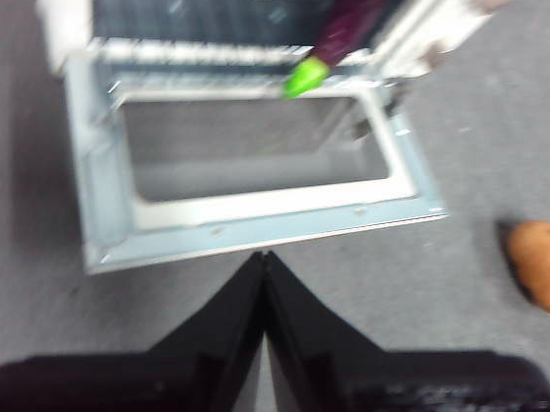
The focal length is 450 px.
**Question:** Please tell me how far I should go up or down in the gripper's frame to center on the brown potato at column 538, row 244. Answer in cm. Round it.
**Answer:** down by 14 centimeters

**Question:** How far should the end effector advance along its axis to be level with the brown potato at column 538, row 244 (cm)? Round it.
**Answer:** 27 centimeters

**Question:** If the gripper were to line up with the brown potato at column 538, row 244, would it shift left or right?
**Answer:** right

